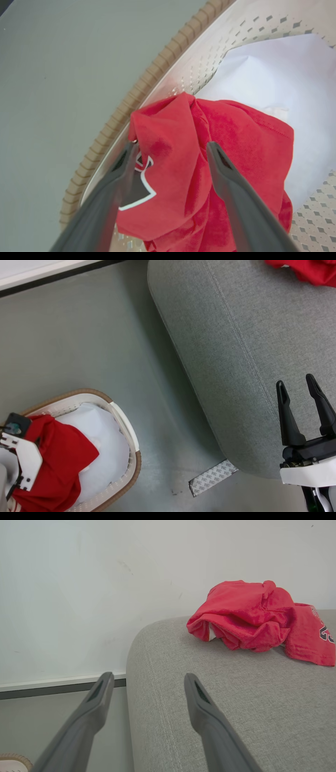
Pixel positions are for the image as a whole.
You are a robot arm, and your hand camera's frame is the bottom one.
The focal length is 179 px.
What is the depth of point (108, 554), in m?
0.443
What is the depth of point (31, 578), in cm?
44.4
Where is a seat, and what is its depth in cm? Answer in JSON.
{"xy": [284, 711], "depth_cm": 19.5}
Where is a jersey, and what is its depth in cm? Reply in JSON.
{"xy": [247, 615], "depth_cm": 25.1}
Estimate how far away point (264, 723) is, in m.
0.188
